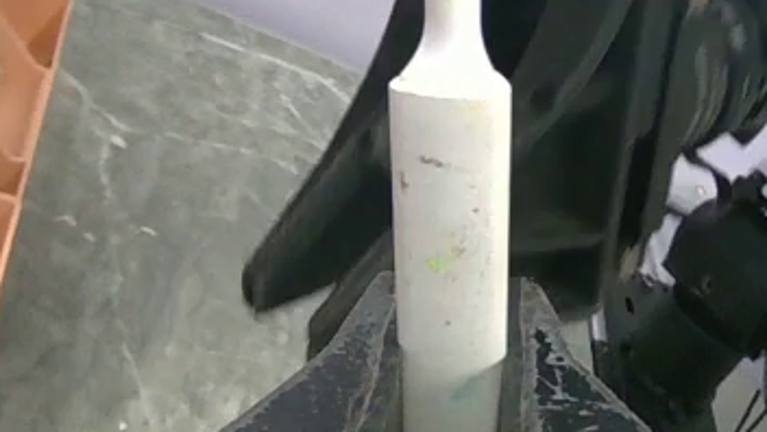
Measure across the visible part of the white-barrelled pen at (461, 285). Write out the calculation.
Actual size ≈ 1.2 cm
Edge pixels: (397, 285), (506, 285)
Apparent size = 506 − 397 = 109 px
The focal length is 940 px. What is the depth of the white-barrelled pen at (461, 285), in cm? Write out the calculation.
Distance = focal length × actual size / apparent size = 940 × 1.2 / 109 = 10.3 cm
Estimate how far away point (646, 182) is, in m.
0.25
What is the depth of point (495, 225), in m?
0.10
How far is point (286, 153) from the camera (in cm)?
62.1
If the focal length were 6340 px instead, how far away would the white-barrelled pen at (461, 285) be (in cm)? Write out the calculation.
Distance = focal length × actual size / apparent size = 6340 × 1.2 / 109 = 69.8 cm
